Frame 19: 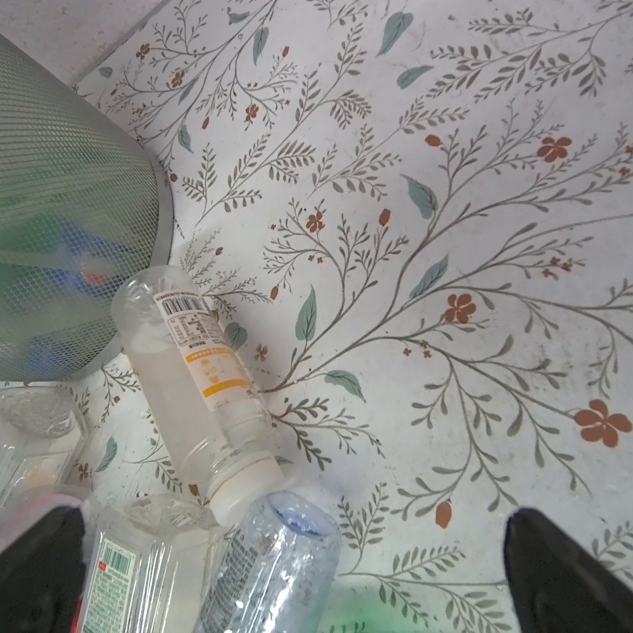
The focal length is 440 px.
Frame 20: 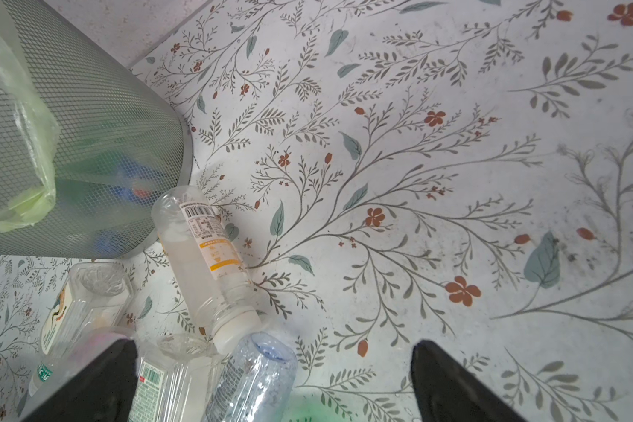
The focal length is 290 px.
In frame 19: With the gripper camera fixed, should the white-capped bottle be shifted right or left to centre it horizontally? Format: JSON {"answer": "right"}
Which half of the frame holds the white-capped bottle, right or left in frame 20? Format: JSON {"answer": "left"}
